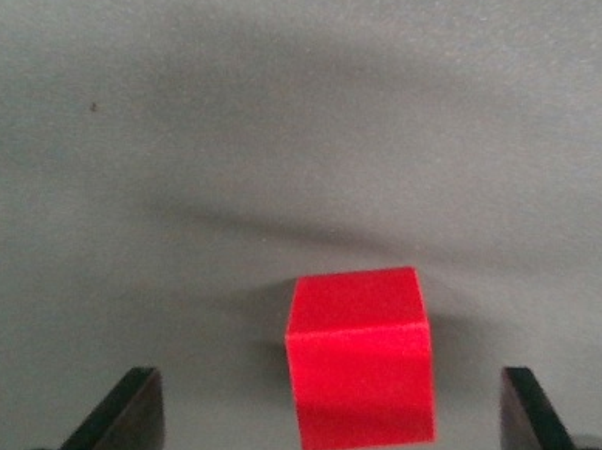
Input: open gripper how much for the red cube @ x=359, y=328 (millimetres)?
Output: 34 millimeters
